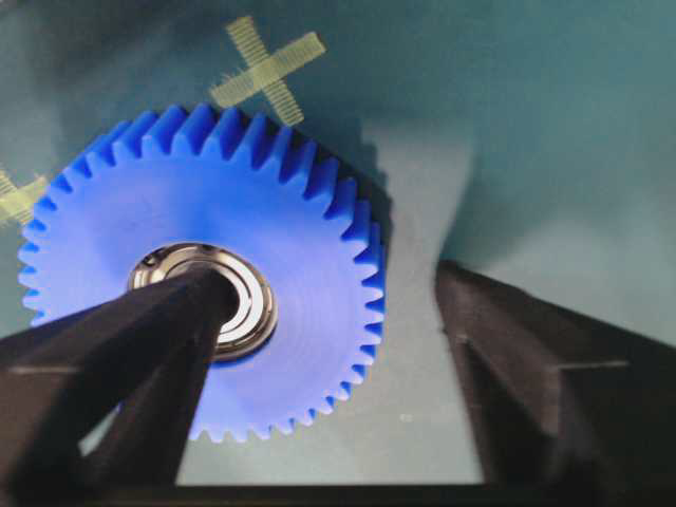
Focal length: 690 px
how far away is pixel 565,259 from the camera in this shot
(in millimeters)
169 millimeters

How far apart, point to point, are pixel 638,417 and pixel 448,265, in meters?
0.086 meters

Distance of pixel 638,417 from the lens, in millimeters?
79 millimeters

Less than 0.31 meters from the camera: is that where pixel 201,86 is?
Yep

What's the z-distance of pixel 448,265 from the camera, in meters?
0.163 meters

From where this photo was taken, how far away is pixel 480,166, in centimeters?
15.7 centimeters

